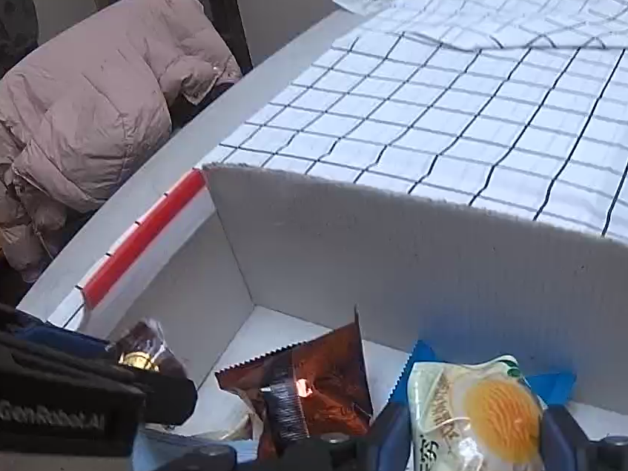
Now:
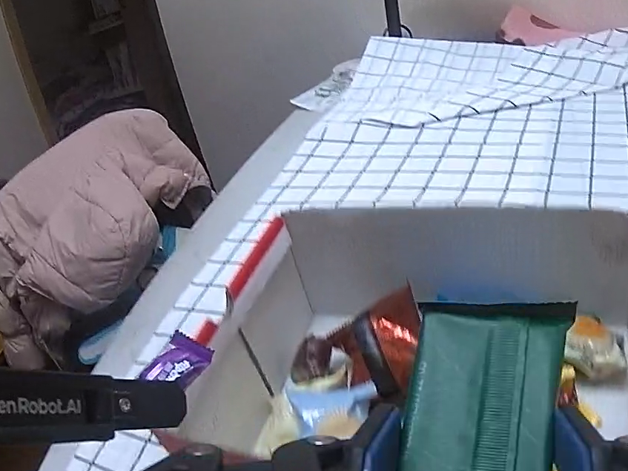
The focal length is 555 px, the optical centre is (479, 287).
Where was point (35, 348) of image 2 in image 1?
[32, 240]
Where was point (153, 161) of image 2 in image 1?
[180, 50]
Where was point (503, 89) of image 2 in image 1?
[593, 23]
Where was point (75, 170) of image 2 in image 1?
[91, 54]
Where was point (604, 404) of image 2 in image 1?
out of view
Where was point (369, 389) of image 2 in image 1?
out of view
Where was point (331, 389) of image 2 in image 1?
hidden
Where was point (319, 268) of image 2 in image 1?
[256, 251]
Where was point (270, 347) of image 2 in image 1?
hidden
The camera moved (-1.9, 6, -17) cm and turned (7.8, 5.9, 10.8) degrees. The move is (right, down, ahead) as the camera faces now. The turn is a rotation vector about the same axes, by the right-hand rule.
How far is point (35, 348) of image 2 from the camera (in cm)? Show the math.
In image 1: (32, 240)
Lens distortion: too large to triangulate
Estimated depth: about 92.8 cm
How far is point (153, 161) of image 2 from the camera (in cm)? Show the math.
In image 1: (180, 50)
Lens distortion: too large to triangulate
Estimated depth: about 101.5 cm
